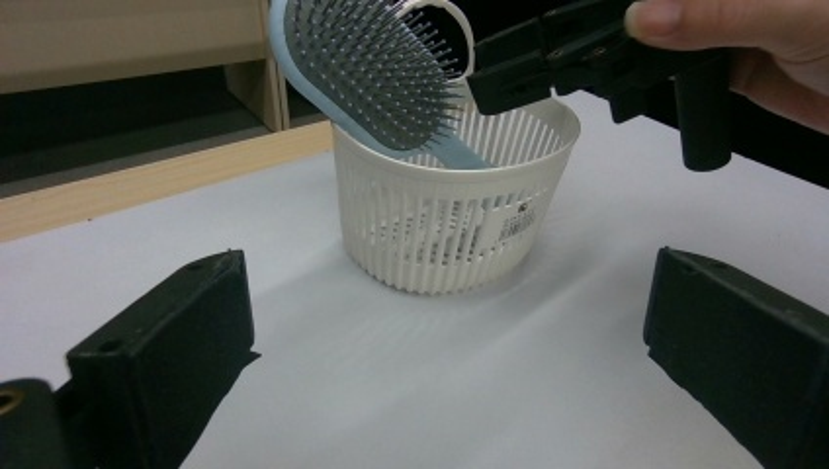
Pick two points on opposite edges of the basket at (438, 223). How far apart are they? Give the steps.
True size ≈ 13.6 cm
Edge pixels: (338, 200), (556, 182)
Size in the image = √((556 − 338)² + (200 − 182)²) = 219 px
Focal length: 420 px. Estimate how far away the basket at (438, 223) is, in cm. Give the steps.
Distance from the camera = focal length × true size / size in the image = 420 × 13.6 / 219 = 26.1 cm
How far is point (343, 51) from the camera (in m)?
0.216
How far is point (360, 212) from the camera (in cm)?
25.9
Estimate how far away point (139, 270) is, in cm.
27.8
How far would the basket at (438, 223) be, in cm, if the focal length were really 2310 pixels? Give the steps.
Distance from the camera = focal length × true size / size in the image = 2310 × 13.6 / 219 = 143.5 cm
